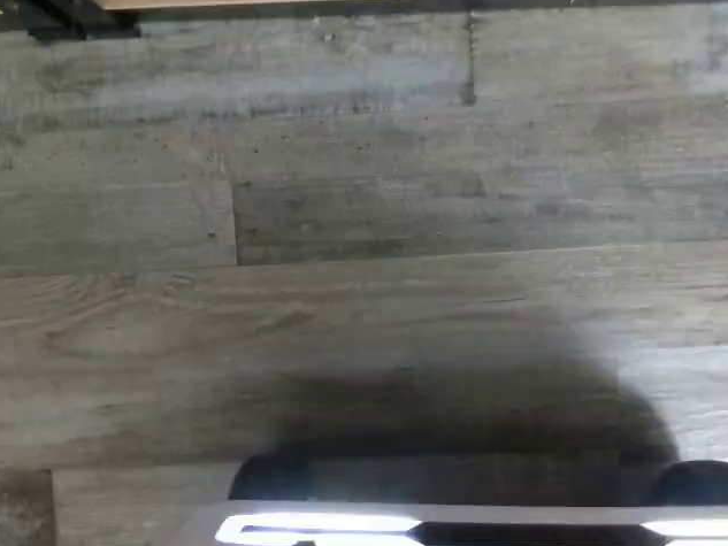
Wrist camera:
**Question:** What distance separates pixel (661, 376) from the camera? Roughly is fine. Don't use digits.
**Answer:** twenty-six inches

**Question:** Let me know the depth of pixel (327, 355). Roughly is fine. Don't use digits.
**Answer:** twenty-seven inches

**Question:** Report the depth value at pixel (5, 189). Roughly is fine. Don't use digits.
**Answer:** twenty-eight inches

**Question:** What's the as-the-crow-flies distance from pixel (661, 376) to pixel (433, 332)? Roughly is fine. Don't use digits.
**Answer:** nine inches

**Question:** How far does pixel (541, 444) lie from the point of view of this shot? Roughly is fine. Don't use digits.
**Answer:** twenty-seven inches

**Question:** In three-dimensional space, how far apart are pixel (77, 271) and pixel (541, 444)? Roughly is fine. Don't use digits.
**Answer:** nineteen inches

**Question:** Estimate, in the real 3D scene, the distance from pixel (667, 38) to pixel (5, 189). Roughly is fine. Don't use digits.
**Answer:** twenty-six inches

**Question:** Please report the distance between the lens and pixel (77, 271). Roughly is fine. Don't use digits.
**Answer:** twenty-eight inches

